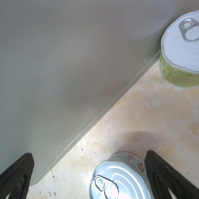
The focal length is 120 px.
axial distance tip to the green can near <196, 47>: 7.6 centimeters
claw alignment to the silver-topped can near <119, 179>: right: 3.9 centimeters, down: 6.4 centimeters
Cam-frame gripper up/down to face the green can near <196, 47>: up
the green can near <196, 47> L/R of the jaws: right
